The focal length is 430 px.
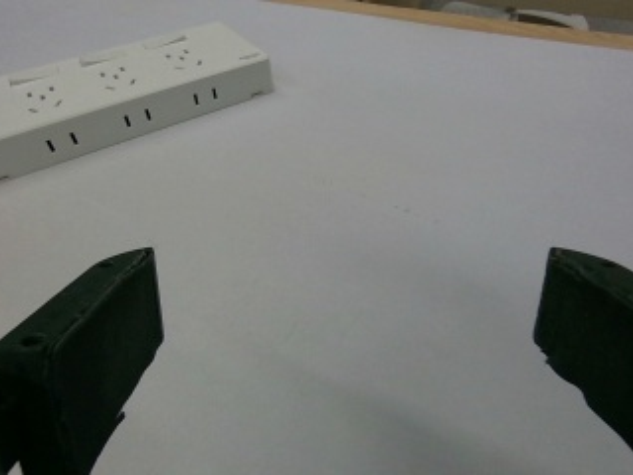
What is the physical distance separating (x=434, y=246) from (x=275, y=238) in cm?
7.0

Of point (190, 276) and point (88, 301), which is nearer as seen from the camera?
point (88, 301)

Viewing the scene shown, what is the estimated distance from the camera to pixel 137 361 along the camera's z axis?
83mm

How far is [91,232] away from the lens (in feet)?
0.663

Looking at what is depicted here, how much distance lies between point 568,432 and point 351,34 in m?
0.330

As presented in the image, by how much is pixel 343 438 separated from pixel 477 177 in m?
0.148

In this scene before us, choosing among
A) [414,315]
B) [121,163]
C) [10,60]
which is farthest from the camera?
[10,60]

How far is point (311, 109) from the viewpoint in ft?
0.904

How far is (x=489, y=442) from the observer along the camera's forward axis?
0.130 m

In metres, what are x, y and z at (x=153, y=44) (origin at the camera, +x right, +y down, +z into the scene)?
(-0.115, -0.136, 0.300)

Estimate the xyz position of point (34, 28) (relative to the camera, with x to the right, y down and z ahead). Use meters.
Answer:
(-0.273, -0.202, 0.407)

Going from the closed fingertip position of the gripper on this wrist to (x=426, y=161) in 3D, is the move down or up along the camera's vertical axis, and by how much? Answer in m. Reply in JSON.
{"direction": "up", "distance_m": 0.050}

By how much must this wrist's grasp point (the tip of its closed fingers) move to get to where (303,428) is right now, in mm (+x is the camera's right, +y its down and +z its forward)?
(-11, 52, 22)

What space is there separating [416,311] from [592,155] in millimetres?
147

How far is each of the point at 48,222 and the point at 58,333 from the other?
0.175m

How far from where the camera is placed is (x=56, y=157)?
240mm

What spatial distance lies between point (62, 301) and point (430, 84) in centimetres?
27.9

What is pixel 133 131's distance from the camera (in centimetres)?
25.6

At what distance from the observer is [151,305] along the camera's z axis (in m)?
0.089

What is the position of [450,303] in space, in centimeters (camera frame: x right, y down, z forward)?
(5.1, 2.6, 16.6)

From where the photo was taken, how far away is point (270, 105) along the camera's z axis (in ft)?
0.924

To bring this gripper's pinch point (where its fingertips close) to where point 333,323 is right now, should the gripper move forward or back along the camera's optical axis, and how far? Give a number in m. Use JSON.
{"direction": "forward", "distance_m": 0.049}

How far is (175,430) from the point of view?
135 mm

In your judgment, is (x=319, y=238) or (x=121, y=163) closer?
(x=319, y=238)

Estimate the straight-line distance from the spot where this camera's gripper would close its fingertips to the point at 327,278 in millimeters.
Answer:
65

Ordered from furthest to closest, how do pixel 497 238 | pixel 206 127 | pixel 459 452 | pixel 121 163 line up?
pixel 206 127 → pixel 121 163 → pixel 497 238 → pixel 459 452

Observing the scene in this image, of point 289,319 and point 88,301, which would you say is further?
point 289,319
